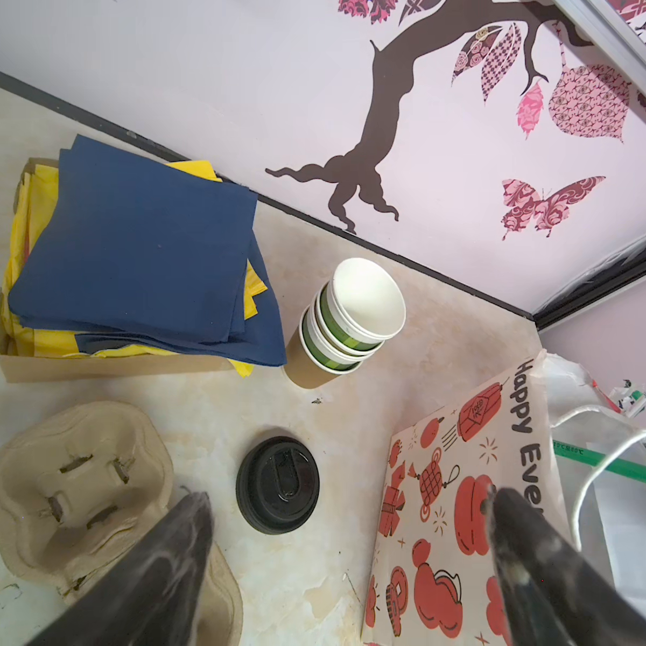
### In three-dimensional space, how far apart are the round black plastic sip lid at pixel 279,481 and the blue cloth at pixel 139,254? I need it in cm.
Somewhere around 27.2 centimetres.

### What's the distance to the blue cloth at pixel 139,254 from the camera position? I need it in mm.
It's 392 millimetres away.

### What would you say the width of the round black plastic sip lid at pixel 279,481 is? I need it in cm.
My estimate is 8.6 centimetres.

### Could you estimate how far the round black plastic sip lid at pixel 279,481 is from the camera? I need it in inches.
About 14.8 inches.

